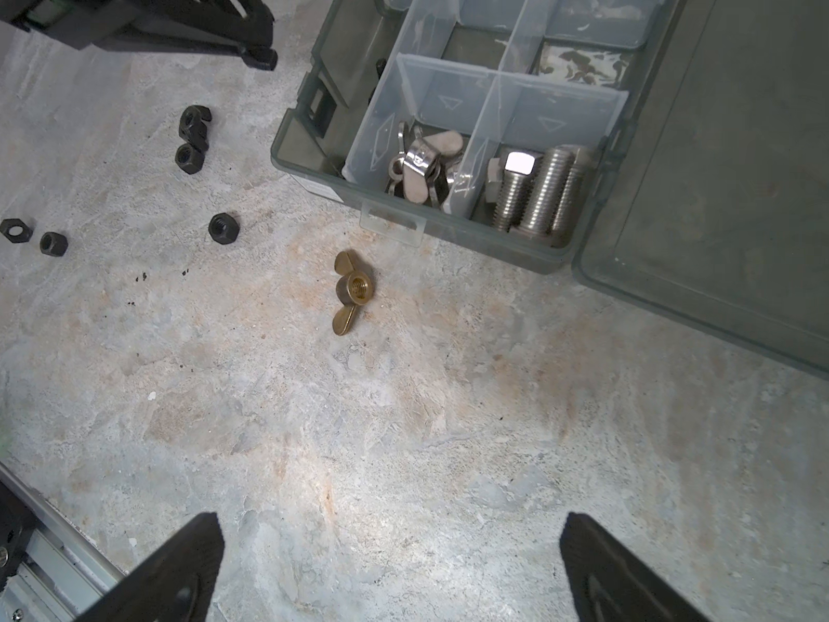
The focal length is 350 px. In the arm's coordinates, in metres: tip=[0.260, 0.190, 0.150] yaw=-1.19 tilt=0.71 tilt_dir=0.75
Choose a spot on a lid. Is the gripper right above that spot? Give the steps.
Lid: pixel (747, 228)
Spot straight below the gripper: (451, 454)
Gap right in the picture ≈ 0.170 m
Gap up in the picture ≈ 0.120 m
Picture right, in the arm's axes = (cos(yaw), sin(yaw)) = (cos(-1.19), sin(-1.19)) = (0.372, -0.928)
Picture up, in the arm's axes = (-sin(yaw), cos(yaw)) = (0.928, 0.372)
Move = gap right × picture right + gap up × picture up = 0.170 × (0.372, -0.928) + 0.120 × (0.928, 0.372) = (0.175, -0.113) m
Goal = tip + move = (0.260, 0.190) + (0.175, -0.113) = (0.435, 0.077) m
Distance to move = √(0.175² + (-0.113)²) = 0.208 m
Lined up (within 0.02 m)? 0.208 ≥ 0.02, so no
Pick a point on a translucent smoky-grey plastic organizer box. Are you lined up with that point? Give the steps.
Translucent smoky-grey plastic organizer box: pixel (432, 61)
Spot straight below the gripper: (451, 454)
Gap right in the picture ≈ 0.005 m, after correcting for the viewing angle (in raw pixels, the point is left of the landing spot)
Gap up in the picture ≈ 0.211 m
Picture right, in the arm's axes = (cos(yaw), sin(yaw)) = (cos(-1.19), sin(-1.19)) = (0.372, -0.928)
Picture up, in the arm's axes = (-sin(yaw), cos(yaw)) = (0.928, 0.372)
Move = gap right × picture right + gap up × picture up = 0.005 × (0.372, -0.928) + 0.211 × (0.928, 0.372) = (0.198, 0.074) m
Goal = tip + move = (0.260, 0.190) + (0.198, 0.074) = (0.458, 0.264) m
Distance to move = √(0.198² + 0.074²) = 0.211 m
Lined up (within 0.02 m)? 0.211 ≥ 0.02, so no
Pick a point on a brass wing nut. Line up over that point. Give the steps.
Brass wing nut: pixel (356, 289)
Spot straight below the gripper: (451, 454)
Gap right in the picture ≈ -0.062 m
Gap up in the picture ≈ 0.106 m
Picture right, in the arm's axes = (cos(yaw), sin(yaw)) = (cos(-1.19), sin(-1.19)) = (0.372, -0.928)
Picture up, in the arm's axes = (-sin(yaw), cos(yaw)) = (0.928, 0.372)
Move = gap right × picture right + gap up × picture up = -0.062 × (0.372, -0.928) + 0.106 × (0.928, 0.372) = (0.075, 0.097) m
Goal = tip + move = (0.260, 0.190) + (0.075, 0.097) = (0.335, 0.287) m
Distance to move = √(0.075² + 0.097²) = 0.123 m
Already lined up (within 0.02 m)? 0.123 ≥ 0.02, so no
